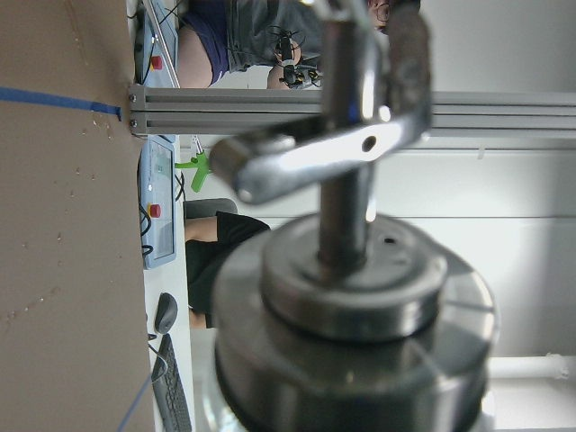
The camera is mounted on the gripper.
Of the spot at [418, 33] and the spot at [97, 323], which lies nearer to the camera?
The spot at [418, 33]
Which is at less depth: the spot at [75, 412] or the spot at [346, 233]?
The spot at [346, 233]
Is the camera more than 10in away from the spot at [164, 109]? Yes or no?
Yes
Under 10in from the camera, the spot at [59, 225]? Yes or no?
No
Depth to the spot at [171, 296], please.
42.2in
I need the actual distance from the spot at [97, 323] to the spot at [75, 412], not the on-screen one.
3.7in
